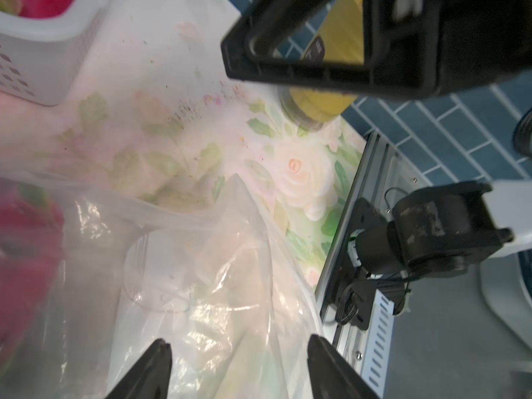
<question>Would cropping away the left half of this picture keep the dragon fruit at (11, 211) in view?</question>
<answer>no</answer>
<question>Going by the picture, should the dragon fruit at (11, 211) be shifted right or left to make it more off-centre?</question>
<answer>left</answer>
